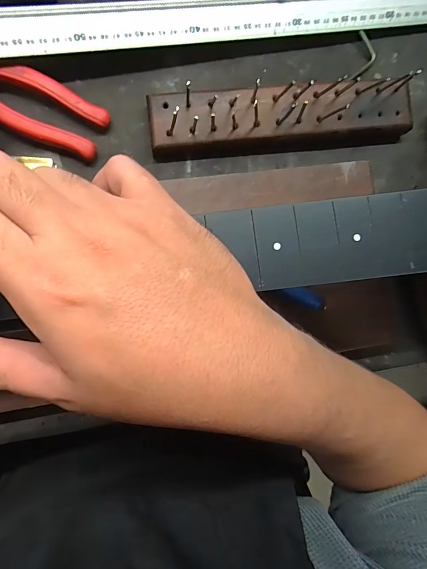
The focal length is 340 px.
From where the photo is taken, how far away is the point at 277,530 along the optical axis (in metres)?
0.212

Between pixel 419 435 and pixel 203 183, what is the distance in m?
0.261

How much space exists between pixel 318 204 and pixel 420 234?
6.8cm

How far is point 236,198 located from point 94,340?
0.198 metres

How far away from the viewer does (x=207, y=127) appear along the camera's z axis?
311 mm

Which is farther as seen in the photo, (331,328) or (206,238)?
(331,328)

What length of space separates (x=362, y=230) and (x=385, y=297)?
0.147 metres

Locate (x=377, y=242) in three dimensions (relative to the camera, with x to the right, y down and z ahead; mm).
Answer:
(99, -25, 208)

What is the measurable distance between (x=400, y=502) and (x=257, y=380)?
0.585ft

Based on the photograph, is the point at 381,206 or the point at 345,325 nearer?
the point at 381,206

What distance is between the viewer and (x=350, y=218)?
0.205 m

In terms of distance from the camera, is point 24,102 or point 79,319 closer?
point 79,319

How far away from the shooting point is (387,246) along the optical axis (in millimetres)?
209

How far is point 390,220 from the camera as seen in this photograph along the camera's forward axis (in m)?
0.209

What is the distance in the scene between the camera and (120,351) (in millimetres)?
136

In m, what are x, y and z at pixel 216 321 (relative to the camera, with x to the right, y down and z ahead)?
(0.001, 0.016, 0.151)

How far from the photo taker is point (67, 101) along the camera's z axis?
0.993 feet

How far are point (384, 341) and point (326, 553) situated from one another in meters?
0.191

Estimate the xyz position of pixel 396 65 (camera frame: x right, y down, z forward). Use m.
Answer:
(0.191, -0.229, 0.358)

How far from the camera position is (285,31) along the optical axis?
327mm

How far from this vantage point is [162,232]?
156mm

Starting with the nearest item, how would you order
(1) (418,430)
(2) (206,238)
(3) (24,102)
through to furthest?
1. (2) (206,238)
2. (1) (418,430)
3. (3) (24,102)

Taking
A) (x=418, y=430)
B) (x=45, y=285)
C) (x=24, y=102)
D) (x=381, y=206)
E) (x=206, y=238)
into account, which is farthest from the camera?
(x=24, y=102)
